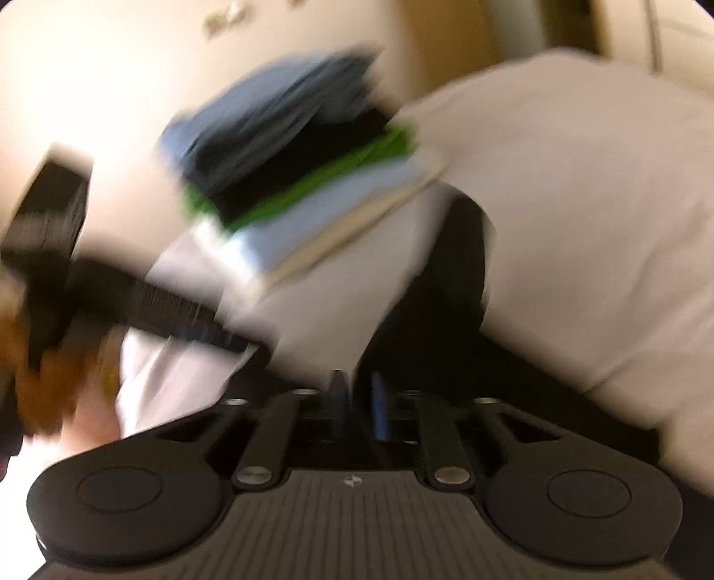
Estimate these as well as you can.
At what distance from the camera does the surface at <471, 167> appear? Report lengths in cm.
39.4 centimeters

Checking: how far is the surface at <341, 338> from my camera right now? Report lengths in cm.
27.5 centimeters

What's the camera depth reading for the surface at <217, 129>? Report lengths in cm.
24.2 centimeters

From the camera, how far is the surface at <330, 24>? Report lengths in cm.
107.6 centimeters

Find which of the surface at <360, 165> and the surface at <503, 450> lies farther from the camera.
the surface at <360, 165>

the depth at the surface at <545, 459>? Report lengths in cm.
5.8 centimeters

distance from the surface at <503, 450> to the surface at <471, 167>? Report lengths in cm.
40.9 centimeters

